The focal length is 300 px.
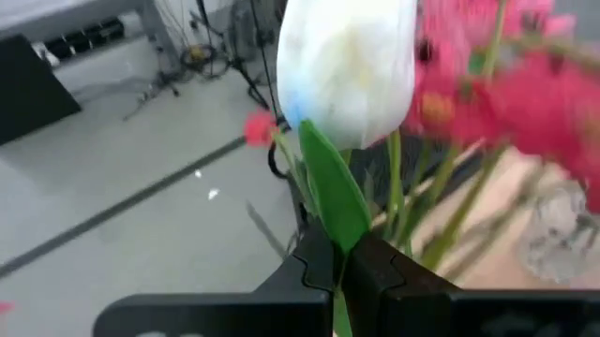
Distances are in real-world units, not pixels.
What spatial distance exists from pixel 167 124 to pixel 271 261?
1168 millimetres

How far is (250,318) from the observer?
35 millimetres

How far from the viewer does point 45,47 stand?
193.5cm

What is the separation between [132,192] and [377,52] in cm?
173.0

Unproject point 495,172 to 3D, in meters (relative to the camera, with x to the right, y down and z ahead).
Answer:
(0.254, 0.002, 0.396)

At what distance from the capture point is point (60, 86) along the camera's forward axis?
1.910 m

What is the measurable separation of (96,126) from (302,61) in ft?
7.532

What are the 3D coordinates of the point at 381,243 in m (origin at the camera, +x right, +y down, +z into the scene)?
(0.021, 0.019, 0.080)

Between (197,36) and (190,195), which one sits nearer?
(190,195)

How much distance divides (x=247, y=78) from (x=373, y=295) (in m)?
1.924

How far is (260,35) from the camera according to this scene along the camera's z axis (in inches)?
67.05

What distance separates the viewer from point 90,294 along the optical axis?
122.9cm

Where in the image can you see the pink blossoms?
[506,94]

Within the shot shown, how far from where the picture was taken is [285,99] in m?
0.090

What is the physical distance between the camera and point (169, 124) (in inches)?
73.50

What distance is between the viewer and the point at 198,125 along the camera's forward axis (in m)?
1.830

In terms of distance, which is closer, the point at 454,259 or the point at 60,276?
the point at 454,259
